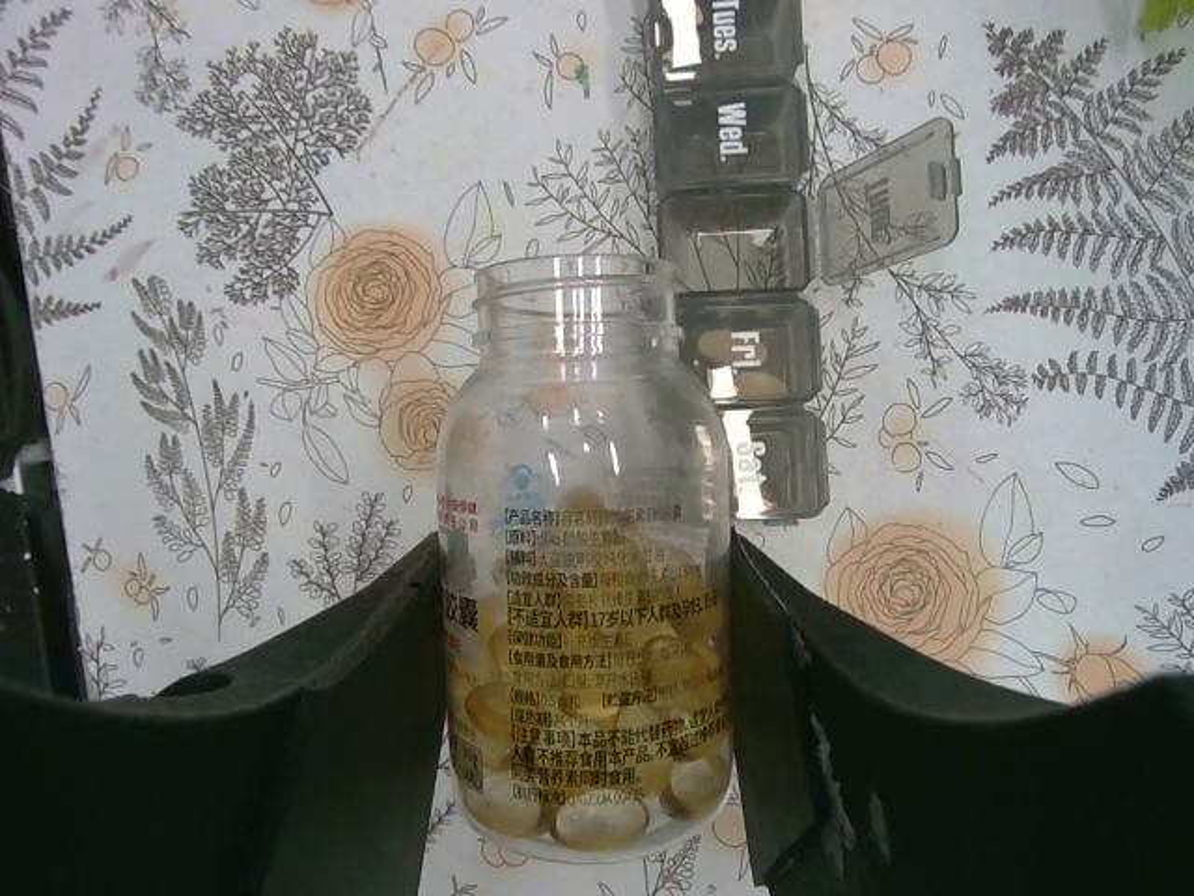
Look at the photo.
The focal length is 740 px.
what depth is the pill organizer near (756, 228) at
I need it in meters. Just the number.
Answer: 0.188
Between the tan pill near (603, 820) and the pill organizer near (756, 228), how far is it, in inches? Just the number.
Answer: 5.6
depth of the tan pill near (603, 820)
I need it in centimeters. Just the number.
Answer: 10.9
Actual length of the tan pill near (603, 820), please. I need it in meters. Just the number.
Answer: 0.014
